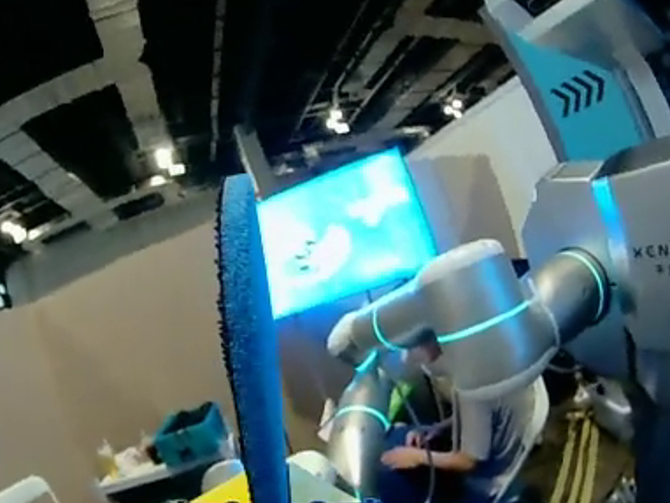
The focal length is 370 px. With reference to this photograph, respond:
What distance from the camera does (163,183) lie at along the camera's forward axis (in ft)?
21.02

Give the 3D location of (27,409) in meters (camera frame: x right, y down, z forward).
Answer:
(-2.076, 0.984, 1.698)

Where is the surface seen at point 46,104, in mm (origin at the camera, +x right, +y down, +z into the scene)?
(-3371, -2058, 3307)

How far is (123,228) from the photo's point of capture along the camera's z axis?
616.9 centimetres

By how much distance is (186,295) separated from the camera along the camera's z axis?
223.5 cm

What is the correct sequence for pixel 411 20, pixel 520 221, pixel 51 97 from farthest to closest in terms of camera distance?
pixel 411 20, pixel 51 97, pixel 520 221

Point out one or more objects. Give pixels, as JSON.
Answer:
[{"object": "insole", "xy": [249, 349]}]

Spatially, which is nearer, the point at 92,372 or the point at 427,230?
the point at 427,230

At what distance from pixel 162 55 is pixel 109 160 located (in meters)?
2.33

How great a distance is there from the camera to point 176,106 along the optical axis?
4864 millimetres

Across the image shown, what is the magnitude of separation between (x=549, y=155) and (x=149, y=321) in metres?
3.18

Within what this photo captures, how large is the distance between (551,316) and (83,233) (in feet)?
24.74

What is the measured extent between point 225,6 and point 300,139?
11.456ft

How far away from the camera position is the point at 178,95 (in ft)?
15.24

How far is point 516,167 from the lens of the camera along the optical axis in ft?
9.26

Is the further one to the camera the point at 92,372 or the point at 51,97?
the point at 51,97

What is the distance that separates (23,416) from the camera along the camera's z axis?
164.6 centimetres

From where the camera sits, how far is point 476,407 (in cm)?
95.4
